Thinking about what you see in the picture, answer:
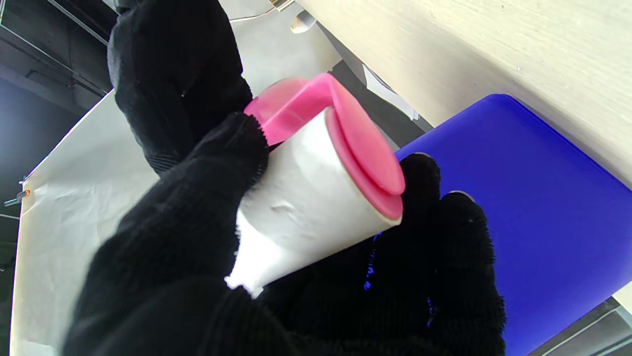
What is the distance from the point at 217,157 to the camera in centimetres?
8.0

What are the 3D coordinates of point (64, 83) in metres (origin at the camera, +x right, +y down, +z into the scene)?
(-3.223, -1.344, 3.503)

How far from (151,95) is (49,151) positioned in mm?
3790

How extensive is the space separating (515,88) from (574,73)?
61 mm

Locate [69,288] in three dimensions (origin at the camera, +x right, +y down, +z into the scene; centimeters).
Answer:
(-63.5, 27.3, 70.6)

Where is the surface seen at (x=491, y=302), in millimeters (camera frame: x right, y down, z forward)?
(65, 41, 95)

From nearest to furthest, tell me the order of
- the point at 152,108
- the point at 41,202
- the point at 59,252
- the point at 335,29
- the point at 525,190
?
the point at 152,108, the point at 525,190, the point at 335,29, the point at 59,252, the point at 41,202

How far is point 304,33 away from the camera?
0.792 meters

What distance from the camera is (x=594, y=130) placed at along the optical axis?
0.205 metres

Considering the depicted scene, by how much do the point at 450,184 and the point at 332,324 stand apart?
0.208m

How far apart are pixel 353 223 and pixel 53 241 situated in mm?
1084

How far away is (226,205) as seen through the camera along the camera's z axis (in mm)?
74

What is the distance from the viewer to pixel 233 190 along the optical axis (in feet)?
0.255

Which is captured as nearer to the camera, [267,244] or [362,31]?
[267,244]

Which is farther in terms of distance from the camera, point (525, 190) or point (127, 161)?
point (127, 161)

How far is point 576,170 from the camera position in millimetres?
225

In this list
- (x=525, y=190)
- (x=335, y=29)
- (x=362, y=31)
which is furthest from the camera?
(x=335, y=29)

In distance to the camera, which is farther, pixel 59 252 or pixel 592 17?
pixel 59 252

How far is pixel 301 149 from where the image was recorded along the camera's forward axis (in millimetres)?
93

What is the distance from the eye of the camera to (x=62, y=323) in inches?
26.12

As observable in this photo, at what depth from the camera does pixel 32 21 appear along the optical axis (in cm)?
355.4

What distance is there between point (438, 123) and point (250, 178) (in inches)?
17.38

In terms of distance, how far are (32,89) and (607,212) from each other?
4551mm
